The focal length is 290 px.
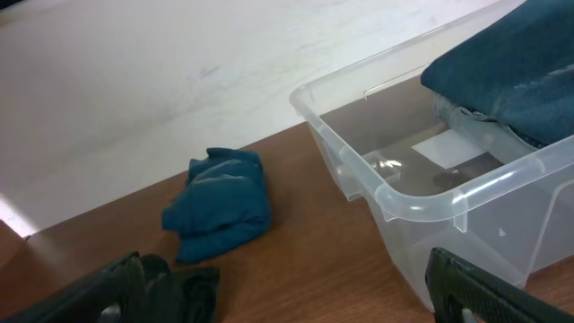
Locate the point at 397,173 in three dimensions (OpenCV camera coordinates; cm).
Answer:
(14.2, 1.5, 37.8)

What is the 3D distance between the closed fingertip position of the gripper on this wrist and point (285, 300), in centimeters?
21.5

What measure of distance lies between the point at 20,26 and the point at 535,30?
742mm

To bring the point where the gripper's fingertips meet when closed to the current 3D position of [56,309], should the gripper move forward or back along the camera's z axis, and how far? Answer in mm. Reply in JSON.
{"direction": "back", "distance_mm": 34}

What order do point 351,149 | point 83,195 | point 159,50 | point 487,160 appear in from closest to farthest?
point 351,149
point 487,160
point 159,50
point 83,195

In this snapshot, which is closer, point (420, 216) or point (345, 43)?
point (420, 216)

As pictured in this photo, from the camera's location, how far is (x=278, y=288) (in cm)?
30.0

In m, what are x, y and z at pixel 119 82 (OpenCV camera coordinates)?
(-0.324, -0.153, 0.556)

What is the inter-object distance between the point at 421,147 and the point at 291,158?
216 millimetres

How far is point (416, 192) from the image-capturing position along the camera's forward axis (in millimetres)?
339

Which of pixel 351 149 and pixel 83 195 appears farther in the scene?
pixel 83 195

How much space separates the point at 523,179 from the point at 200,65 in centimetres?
54.3

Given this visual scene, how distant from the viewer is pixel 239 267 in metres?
0.344

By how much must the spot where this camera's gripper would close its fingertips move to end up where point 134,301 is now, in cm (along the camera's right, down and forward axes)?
(-4.7, 1.0, -0.6)

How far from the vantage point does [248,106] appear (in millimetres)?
609

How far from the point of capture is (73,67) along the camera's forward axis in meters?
0.534

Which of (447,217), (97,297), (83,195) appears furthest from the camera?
(83,195)

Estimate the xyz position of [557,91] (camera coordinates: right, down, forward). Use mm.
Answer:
(231, -61, 248)

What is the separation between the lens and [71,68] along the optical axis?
1.752ft

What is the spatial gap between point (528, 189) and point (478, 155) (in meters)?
0.214

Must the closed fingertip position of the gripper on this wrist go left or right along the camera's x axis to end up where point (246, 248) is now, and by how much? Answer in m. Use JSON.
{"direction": "left", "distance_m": 0.052}

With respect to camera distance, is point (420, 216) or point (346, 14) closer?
point (420, 216)

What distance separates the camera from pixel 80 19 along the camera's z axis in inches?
19.86

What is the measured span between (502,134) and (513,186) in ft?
0.621

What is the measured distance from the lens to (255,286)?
0.313 m

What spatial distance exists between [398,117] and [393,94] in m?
0.036

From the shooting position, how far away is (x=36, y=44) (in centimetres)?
51.2
